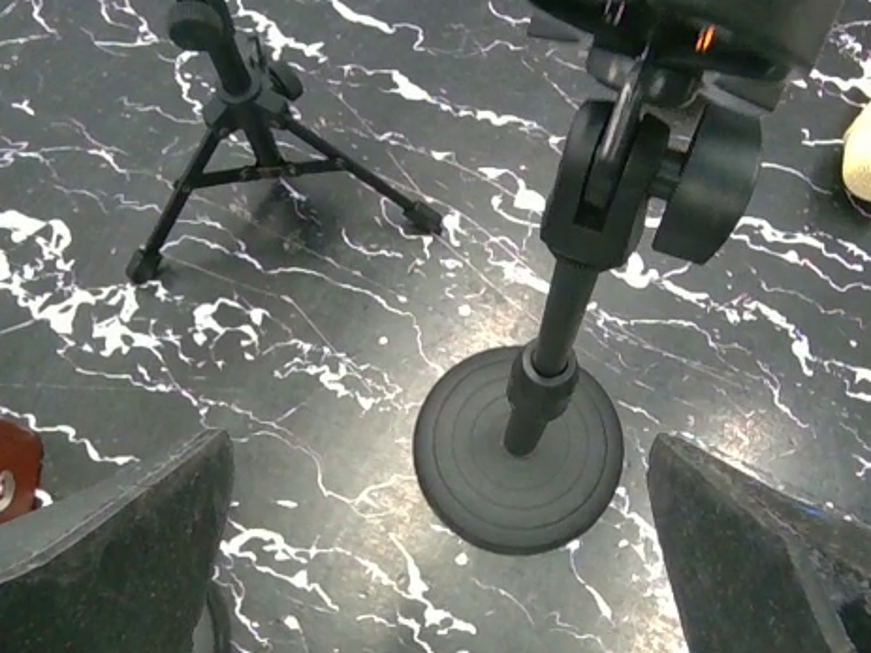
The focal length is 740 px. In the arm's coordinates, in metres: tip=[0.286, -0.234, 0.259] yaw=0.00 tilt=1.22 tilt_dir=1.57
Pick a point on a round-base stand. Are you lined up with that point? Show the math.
Round-base stand: at (510, 505)
Spot straight below the gripper: (448, 560)
Offset right in the image ~ 0.032 m
Offset up in the image ~ 0.027 m
Image right, in the arm's axes = (cos(yaw), sin(yaw)) = (cos(0.00), sin(0.00)) = (1.000, 0.000)
Image up, in the arm's axes = (-sin(yaw), cos(yaw)) = (0.000, 1.000)
Move = offset right * image right + offset up * image up = 0.032 * (1.000, 0.000) + 0.027 * (0.000, 1.000) = (0.032, 0.027) m
Goal = tip + move = (0.286, -0.234) + (0.032, 0.027) = (0.318, -0.207) m
Length of the move = sqrt(0.032**2 + 0.027**2) = 0.042 m
Lined up (within 0.02 m)? 0.042 >= 0.02, so no
